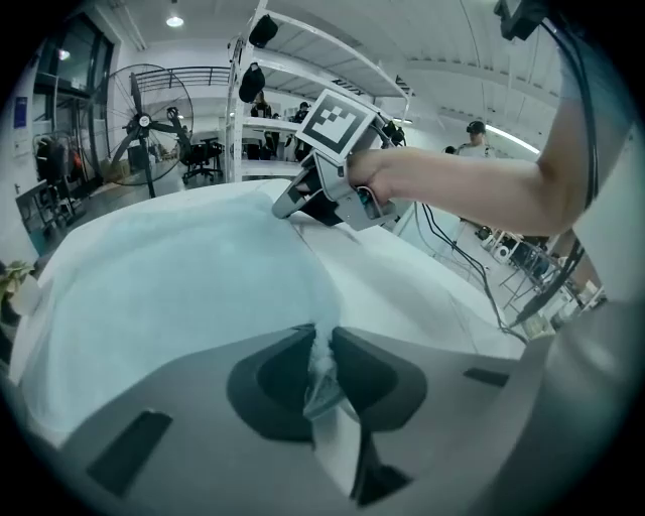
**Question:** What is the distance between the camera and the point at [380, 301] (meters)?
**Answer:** 0.154 meters, roughly.

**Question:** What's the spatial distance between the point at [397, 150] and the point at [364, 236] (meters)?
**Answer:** They're about 0.150 meters apart.

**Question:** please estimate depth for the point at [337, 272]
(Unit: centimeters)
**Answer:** About 17.8 centimeters.

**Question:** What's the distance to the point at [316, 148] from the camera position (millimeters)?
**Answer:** 141 millimeters from the camera.

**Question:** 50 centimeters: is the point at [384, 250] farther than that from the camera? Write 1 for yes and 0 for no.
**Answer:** 0

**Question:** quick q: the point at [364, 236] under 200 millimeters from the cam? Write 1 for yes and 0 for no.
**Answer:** 0

